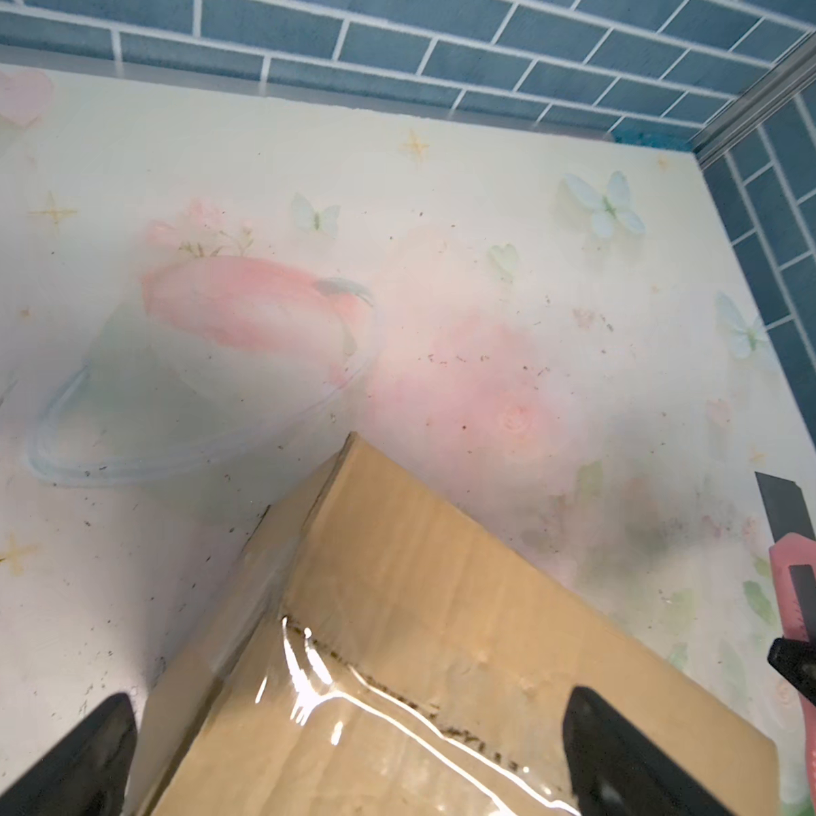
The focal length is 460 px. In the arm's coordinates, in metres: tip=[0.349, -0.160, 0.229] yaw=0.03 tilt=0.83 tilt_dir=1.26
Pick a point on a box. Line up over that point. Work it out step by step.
Box: pixel (417, 621)
Going straight down, the gripper lands at: (287, 678)
Error right in the picture ≈ 0.045 m
Error up in the picture ≈ 0.015 m
Picture right, in the arm's axes = (cos(yaw), sin(yaw)) = (cos(0.03), sin(0.03)) = (1.000, 0.030)
Picture up, in the arm's axes = (-sin(yaw), cos(yaw)) = (-0.030, 1.000)
Move = error right × picture right + error up × picture up = 0.045 × (1.000, 0.030) + 0.015 × (-0.030, 1.000) = (0.045, 0.016) m
Goal = tip + move = (0.349, -0.160) + (0.045, 0.016) = (0.394, -0.144) m
Distance to move = √(0.045² + 0.016²) = 0.048 m
Lined up before moving (within 0.02 m)? 0.048 ≥ 0.02, so no
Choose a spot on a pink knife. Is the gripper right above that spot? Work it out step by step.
Pink knife: pixel (809, 621)
Going straight down, the gripper lands at: (287, 678)
Error right in the picture ≈ 0.280 m
Error up in the picture ≈ 0.010 m
Picture right, in the arm's axes = (cos(yaw), sin(yaw)) = (cos(0.03), sin(0.03)) = (1.000, 0.030)
Picture up, in the arm's axes = (-sin(yaw), cos(yaw)) = (-0.030, 1.000)
Move = error right × picture right + error up × picture up = 0.280 × (1.000, 0.030) + 0.010 × (-0.030, 1.000) = (0.280, 0.018) m
Goal = tip + move = (0.349, -0.160) + (0.280, 0.018) = (0.629, -0.142) m
Distance to move = √(0.280² + 0.018²) = 0.281 m
Lined up (within 0.02 m)? 0.281 ≥ 0.02, so no
